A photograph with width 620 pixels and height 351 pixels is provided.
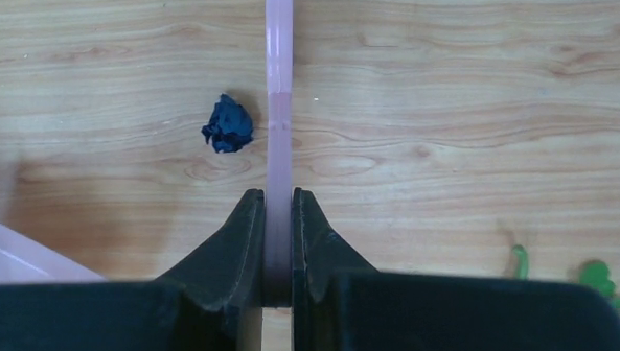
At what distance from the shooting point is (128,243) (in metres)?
0.32

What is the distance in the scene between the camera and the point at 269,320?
33.9cm

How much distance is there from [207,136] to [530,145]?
0.691 ft

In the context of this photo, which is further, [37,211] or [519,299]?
[37,211]

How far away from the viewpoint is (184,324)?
4.4cm

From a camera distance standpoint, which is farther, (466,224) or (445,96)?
(466,224)

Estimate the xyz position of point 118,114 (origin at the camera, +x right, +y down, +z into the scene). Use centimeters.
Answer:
(-13.1, -4.2, 29.7)

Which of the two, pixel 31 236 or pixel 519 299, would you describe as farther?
pixel 31 236

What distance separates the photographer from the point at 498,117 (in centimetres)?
29.8

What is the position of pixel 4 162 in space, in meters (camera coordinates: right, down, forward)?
(-0.220, -0.009, 0.306)

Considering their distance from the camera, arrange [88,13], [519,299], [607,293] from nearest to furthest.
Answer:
[519,299], [88,13], [607,293]

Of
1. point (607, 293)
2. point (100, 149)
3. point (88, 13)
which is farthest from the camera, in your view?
point (607, 293)

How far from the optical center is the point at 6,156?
12.01 inches

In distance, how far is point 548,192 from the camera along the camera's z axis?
311 mm

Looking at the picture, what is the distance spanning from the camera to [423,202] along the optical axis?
31.3cm

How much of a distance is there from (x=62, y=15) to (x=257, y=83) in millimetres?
138

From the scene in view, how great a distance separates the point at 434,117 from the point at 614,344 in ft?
0.91

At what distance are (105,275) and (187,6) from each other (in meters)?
0.20

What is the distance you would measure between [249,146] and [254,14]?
0.09 metres

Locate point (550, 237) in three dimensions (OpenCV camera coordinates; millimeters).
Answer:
(163, 42, 320)

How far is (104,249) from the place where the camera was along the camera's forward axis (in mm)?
324

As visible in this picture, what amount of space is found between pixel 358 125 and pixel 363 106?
1.4 cm

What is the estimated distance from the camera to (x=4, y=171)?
1.011ft
